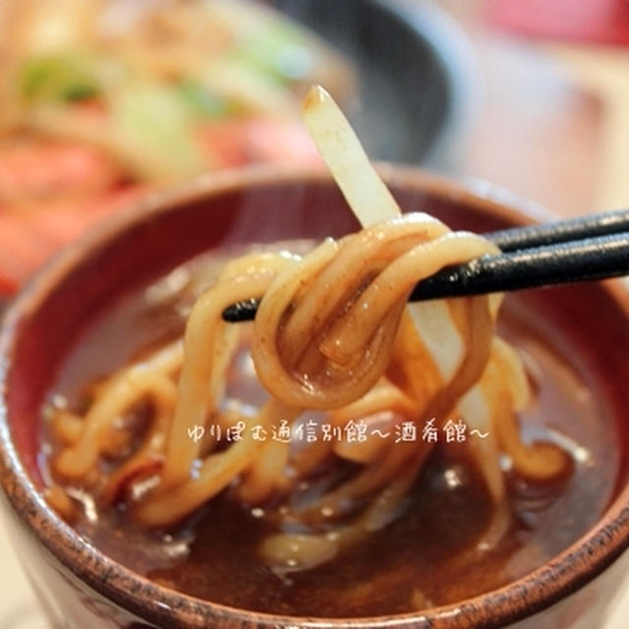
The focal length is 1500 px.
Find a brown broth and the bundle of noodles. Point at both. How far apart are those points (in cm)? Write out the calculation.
Brown broth: pixel (403, 543), depth ≈ 25.4 cm
Bundle of noodles: pixel (313, 374), depth ≈ 24.3 cm
Difference across the image ≈ 3.3 cm
Depth difference = 25.4 - 24.3 = 1.1 cm
Distance = √(difference across the image² + depth difference²) = √(3.3² + 1.1²) = 3.5 cm
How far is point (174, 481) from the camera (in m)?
0.26
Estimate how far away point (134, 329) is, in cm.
30.1
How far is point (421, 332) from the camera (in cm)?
24.8
